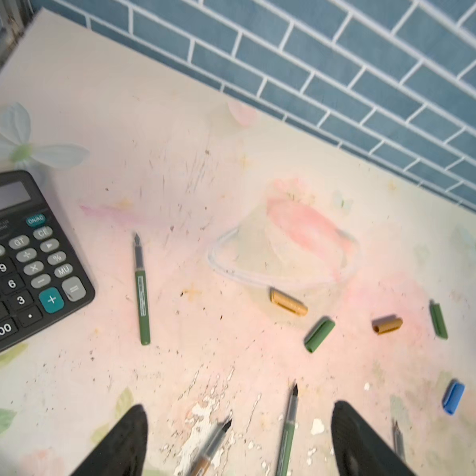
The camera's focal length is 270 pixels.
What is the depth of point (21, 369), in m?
0.259
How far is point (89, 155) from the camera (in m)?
0.344
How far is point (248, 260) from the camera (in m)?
0.380
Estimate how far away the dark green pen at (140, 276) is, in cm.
30.2
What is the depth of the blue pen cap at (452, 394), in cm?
45.6
